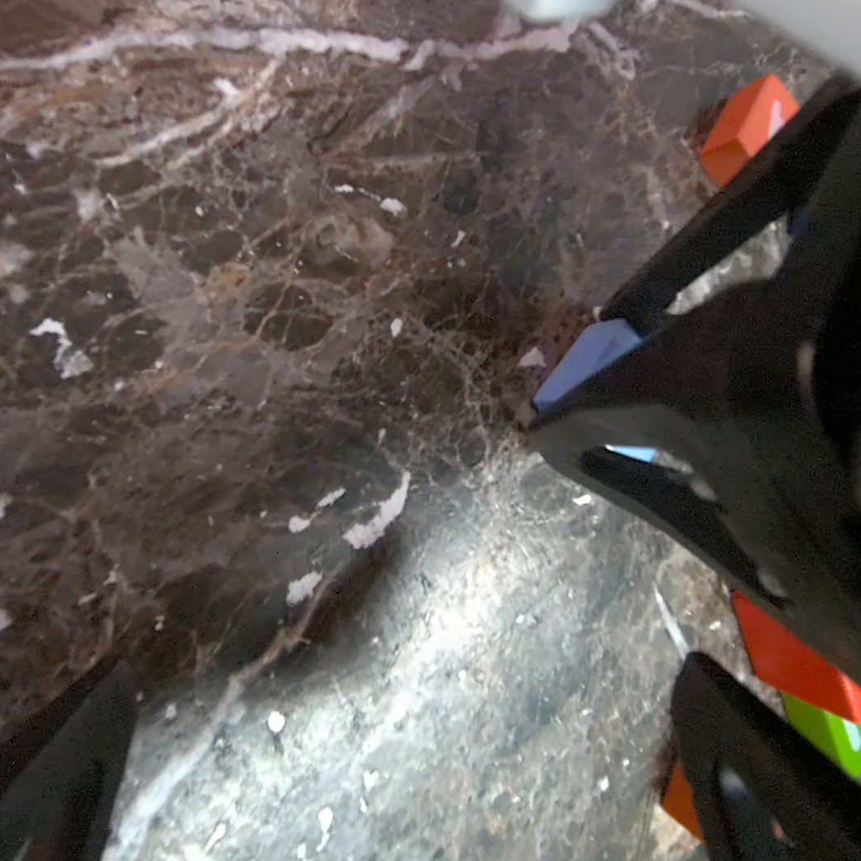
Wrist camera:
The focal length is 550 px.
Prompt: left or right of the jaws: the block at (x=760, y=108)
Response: right

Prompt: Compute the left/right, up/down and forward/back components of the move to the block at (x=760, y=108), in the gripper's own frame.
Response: 4.4 in right, then 3.1 in up, then 4.9 in forward.

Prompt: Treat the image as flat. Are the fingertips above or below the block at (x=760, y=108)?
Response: Below.

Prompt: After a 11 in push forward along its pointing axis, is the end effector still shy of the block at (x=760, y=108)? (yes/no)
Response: No.

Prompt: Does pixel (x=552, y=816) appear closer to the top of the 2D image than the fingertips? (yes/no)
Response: No.

